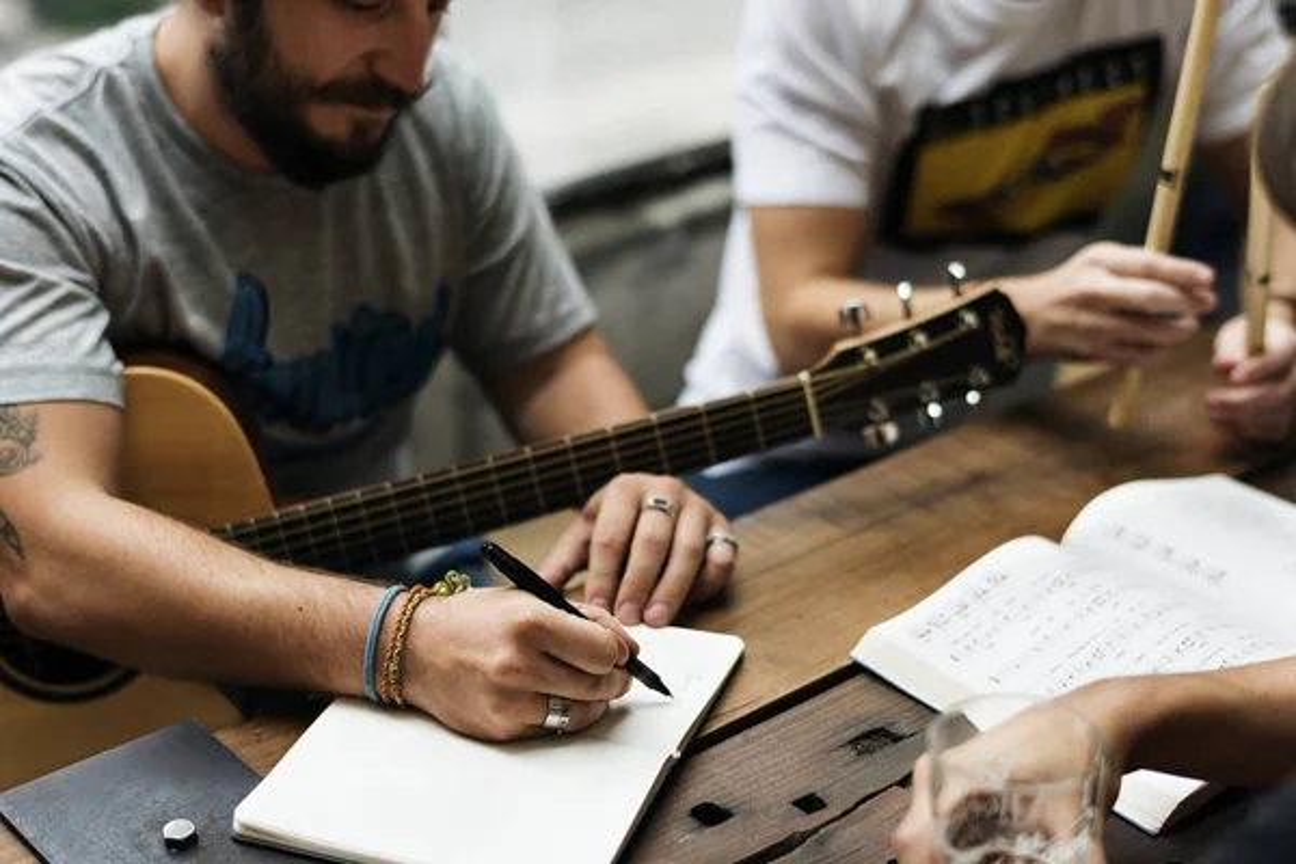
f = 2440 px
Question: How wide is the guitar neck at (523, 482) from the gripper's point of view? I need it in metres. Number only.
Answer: 0.044

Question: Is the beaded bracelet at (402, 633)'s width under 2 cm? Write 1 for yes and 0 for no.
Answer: 1

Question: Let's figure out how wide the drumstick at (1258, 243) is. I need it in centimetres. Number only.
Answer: 1.6

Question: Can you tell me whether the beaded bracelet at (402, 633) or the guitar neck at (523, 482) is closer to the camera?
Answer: beaded bracelet

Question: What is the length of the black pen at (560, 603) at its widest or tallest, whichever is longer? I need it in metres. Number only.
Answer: 0.137

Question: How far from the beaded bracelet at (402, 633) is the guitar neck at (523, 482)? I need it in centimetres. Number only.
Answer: 24.1

